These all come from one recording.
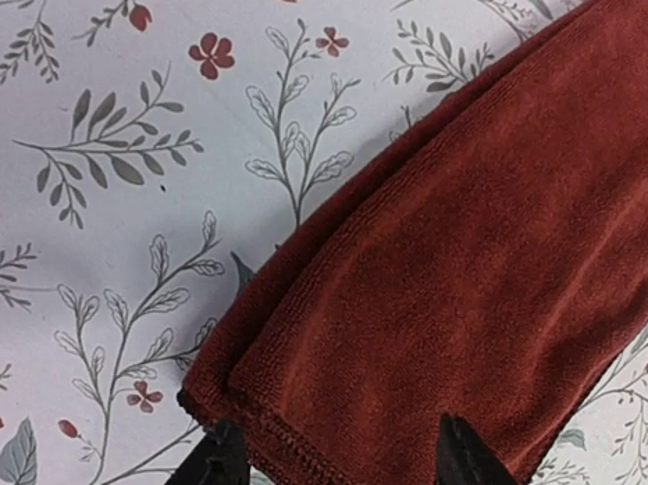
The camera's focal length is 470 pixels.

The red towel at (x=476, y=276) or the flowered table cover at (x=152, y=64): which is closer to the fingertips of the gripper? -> The red towel
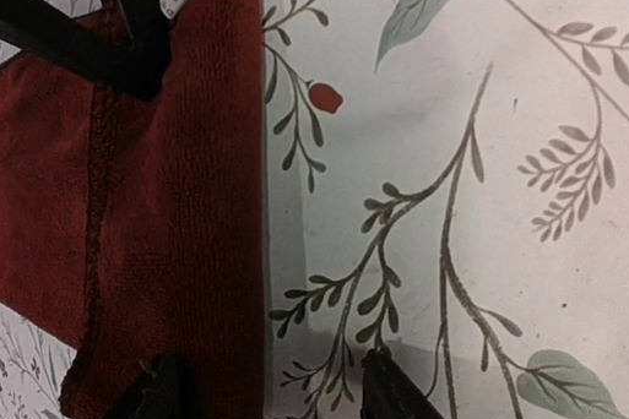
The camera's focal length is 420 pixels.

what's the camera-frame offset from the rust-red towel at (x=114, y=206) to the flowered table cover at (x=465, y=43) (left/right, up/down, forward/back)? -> Right: 9.1 centimetres / up: 4.1 centimetres / back: 2.6 centimetres
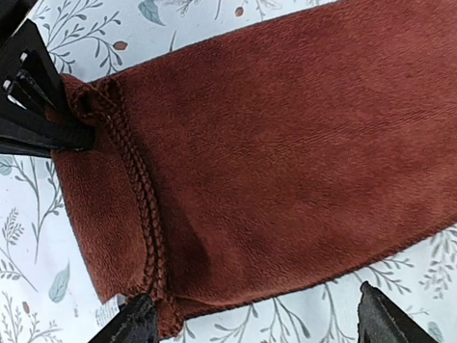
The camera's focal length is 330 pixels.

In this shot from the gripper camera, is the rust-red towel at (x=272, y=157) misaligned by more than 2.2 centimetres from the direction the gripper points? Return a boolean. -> False
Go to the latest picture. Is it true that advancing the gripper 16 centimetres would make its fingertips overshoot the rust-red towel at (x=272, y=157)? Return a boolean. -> True
